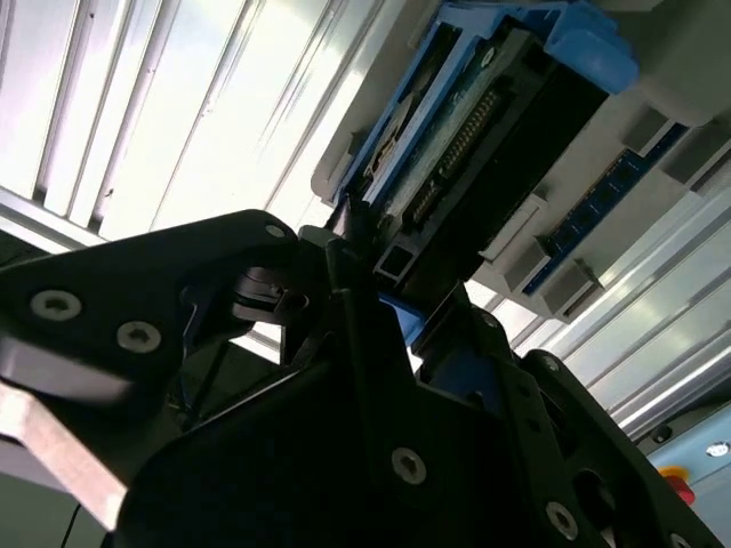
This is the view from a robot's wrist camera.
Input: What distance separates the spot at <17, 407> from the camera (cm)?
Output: 6.4 cm
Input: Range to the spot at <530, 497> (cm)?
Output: 6.9 cm
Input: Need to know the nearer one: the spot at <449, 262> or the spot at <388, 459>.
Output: The spot at <388, 459>
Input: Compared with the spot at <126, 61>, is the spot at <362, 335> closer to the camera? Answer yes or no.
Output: Yes
